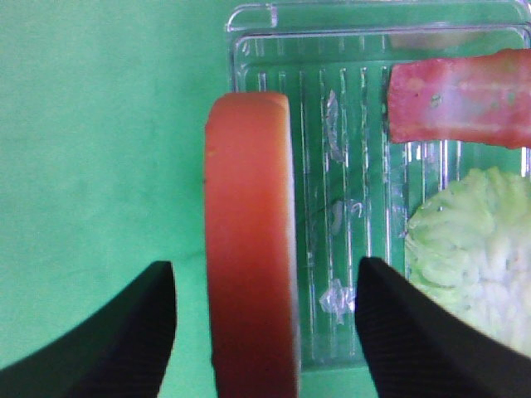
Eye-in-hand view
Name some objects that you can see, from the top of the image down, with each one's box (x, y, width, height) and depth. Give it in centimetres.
1. clear plastic tray: [227, 0, 304, 370], 23.0 cm
2. green lettuce: [405, 167, 126, 189], 22.1 cm

